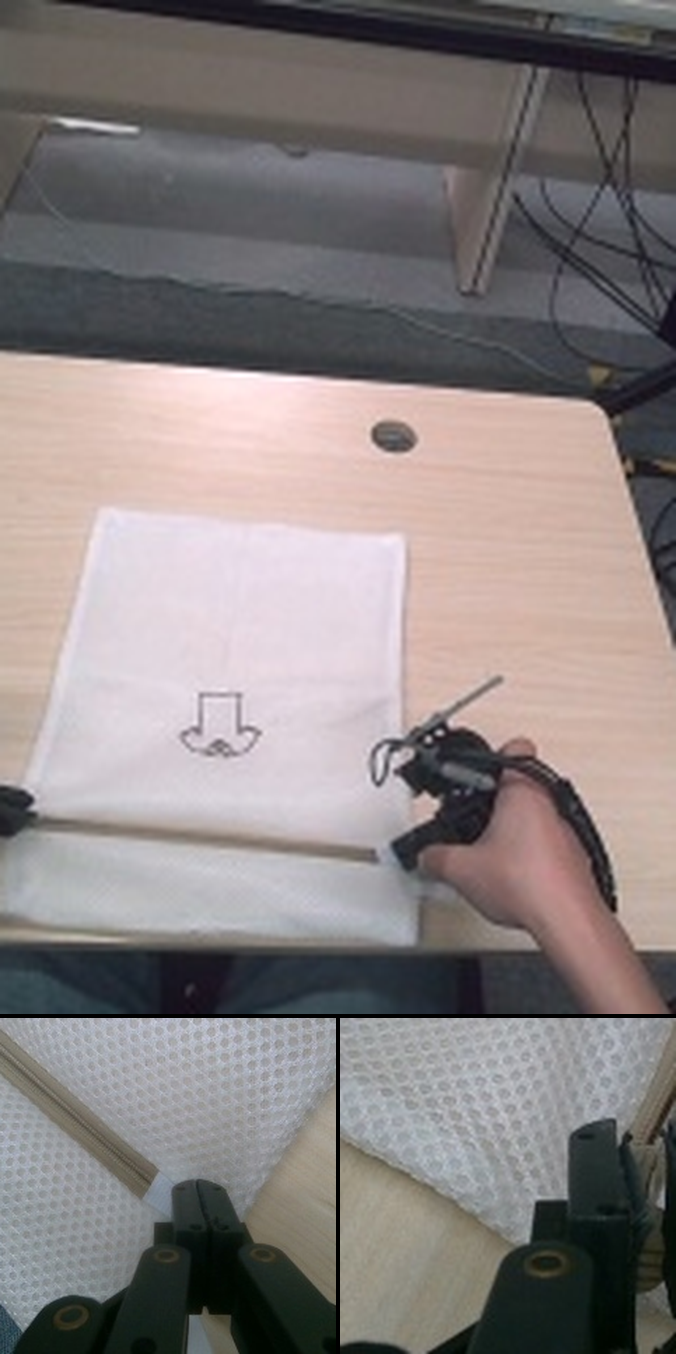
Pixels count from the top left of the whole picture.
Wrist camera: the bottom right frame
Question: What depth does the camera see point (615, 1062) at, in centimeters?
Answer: 13.2 centimeters

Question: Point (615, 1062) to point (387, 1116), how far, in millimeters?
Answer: 54 millimeters

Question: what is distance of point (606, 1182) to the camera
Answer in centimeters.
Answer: 8.6 centimeters

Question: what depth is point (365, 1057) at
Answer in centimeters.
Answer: 14.4 centimeters

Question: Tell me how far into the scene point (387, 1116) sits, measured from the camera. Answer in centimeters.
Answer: 13.9 centimeters

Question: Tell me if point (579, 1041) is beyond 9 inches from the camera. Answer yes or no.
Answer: No

